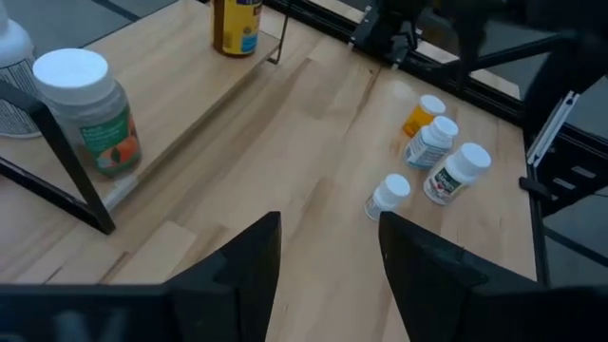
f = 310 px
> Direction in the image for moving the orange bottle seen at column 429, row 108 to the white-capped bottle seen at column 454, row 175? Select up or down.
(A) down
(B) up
A
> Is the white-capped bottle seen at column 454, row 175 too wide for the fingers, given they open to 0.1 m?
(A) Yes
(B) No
B
